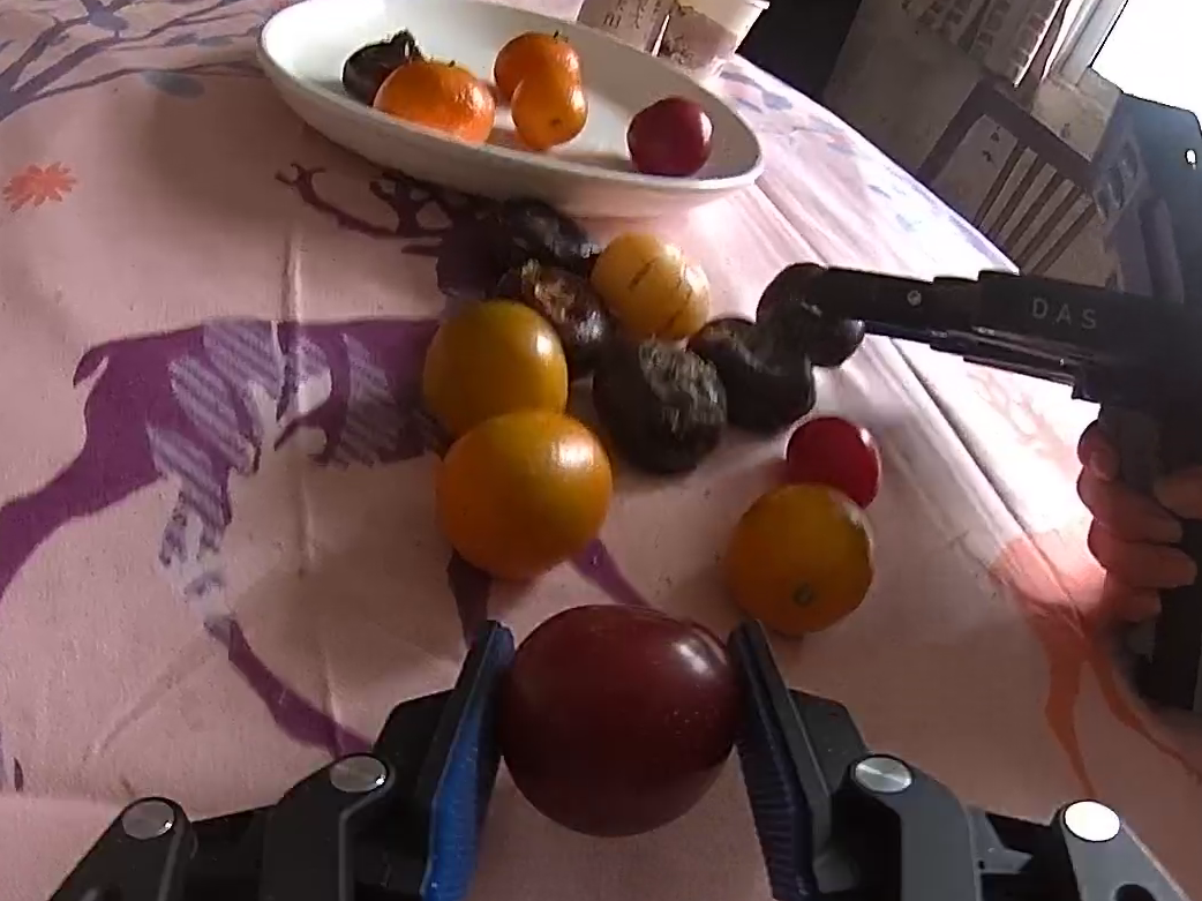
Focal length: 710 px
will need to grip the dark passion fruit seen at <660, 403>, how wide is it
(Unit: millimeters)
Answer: A grasp on the dark passion fruit seen at <660, 403> requires a jaw opening of about 38 millimeters.
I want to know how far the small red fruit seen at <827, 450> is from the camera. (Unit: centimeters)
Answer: Looking through the camera, the small red fruit seen at <827, 450> is about 20.5 centimeters away.
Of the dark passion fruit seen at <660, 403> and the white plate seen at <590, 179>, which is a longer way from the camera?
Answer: In this photo, of the dark passion fruit seen at <660, 403> and the white plate seen at <590, 179>, the more distant one is the white plate.
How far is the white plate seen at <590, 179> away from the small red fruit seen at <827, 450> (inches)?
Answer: Going straight from the white plate seen at <590, 179> to the small red fruit seen at <827, 450> covers 4.9 inches.
